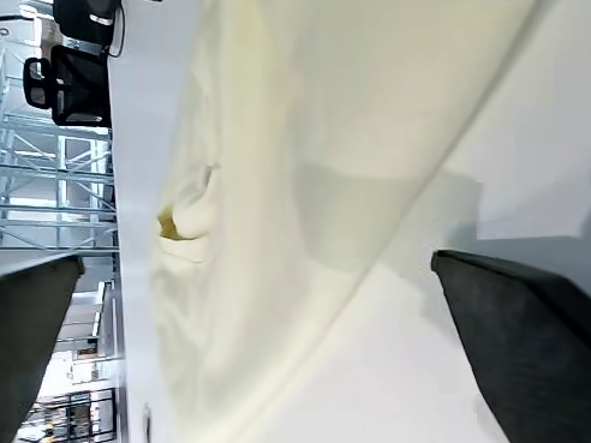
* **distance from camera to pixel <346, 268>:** 0.137m.
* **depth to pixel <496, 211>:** 0.098m.
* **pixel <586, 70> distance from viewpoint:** 0.086m.
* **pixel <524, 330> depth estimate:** 0.064m.
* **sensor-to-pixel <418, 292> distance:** 0.114m.
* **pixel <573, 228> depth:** 0.085m.
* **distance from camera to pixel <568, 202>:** 0.086m.
